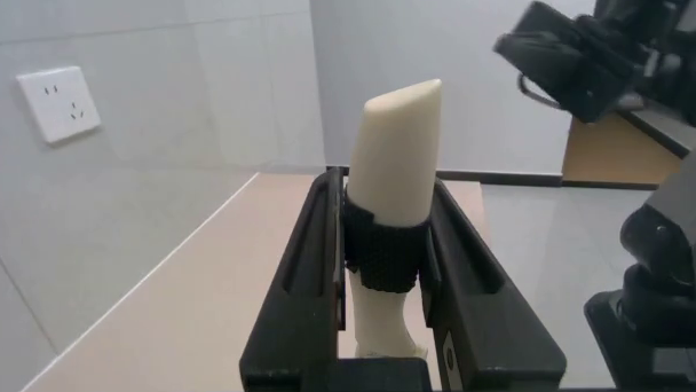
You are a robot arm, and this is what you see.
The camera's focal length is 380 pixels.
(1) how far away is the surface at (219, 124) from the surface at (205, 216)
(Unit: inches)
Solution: 8.5 inches
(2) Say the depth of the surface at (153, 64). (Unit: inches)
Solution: 26.2 inches
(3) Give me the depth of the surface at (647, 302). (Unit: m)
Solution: 0.440 metres
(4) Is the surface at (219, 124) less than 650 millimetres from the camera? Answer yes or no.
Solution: No
